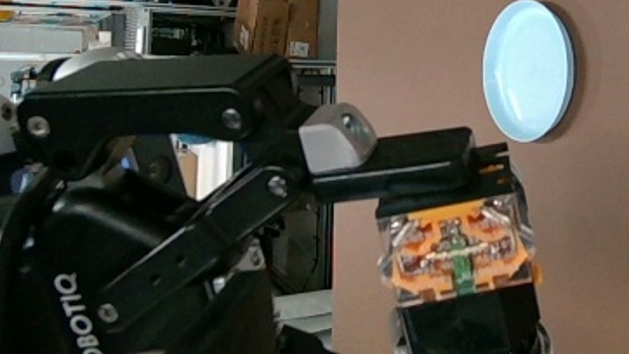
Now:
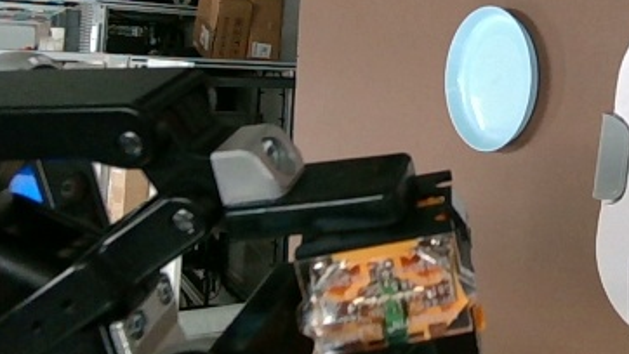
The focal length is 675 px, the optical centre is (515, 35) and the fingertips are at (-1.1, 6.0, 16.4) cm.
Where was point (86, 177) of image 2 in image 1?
[169, 160]
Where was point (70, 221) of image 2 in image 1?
[173, 191]
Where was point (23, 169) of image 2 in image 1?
[132, 145]
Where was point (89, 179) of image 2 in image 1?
[171, 162]
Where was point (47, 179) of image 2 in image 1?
[139, 162]
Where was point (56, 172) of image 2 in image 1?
[146, 155]
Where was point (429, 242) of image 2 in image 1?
[492, 203]
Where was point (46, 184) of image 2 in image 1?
[138, 166]
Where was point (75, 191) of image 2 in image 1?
[160, 173]
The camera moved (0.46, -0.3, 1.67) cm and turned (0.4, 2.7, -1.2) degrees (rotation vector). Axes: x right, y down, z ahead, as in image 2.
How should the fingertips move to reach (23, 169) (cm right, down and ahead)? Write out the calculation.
Same point in image 1: (132, 145)
Lens distortion: small
Without the rotation = (132, 145) rotated by (-0.4, -2.7, 1.2) degrees = (86, 144)
Shift in x = 86 - 23 = 63 px
Pixels from centre = 86 - 515 = -429 px
Depth = (focal length * move right - pixels from centre * move ahead) / shift = (675 * 0.46 - (-429) * 1.67) / 63 = (310.5 - (-716.43)) / 63 = 1026.93 / 63 = 16.3 cm
Right of the camera = (x - centre x) * depth / focal length = (23 - 515) * 16.3 / 675 = -11.9 cm
Down from the camera = (y - centre y) * depth / focal length = (169 - 35) * 16.3 / 675 = 3.2 cm
Offset = (right, down, depth) - fingertips = (-11.9, 3.2, 16.3) - (-1.1, 6.0, 16.4) = (-10.8, -2.8, -0.1) cm
Between the fingers? no
